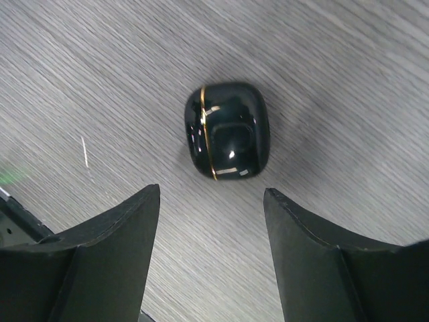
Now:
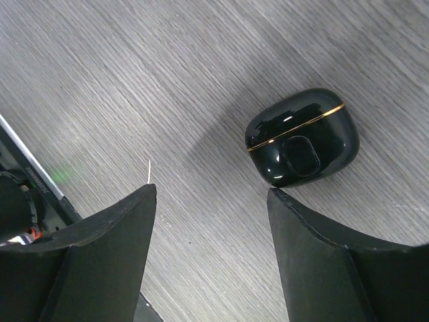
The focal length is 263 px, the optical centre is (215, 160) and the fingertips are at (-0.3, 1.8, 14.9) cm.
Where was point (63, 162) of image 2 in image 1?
[1, 160]
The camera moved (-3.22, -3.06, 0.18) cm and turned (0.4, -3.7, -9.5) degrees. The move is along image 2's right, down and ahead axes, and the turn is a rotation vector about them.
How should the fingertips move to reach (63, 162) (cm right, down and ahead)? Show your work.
Match in image 1: (1, 160)
Lens distortion: small
With the camera's turn undone = (1, 160) rotated by (-0.4, 3.7, 9.5) degrees = (30, 130)
Disparity in x = 30 − 63 = -33 px
Pixels from centre = 30 − 215 = -185 px
Depth = (focal length × move right − pixels from centre × move ahead) / disparity = (263 × (-3.22) − (-185) × 0.18) / (-33) = (-846.86 − (-33.3)) / (-33) = -813.56 / (-33) = 24.7 cm
Right of the camera ≈ -14.4 cm
Down from the camera ≈ 0.1 cm
From the fingertips = (right, down, depth) − fingertips = (-14.4, 0.1, 24.7) − (-0.3, 1.8, 14.9) = (-14.1, -1.7, 9.8) cm
Would the fingertips close on that exact spot? no
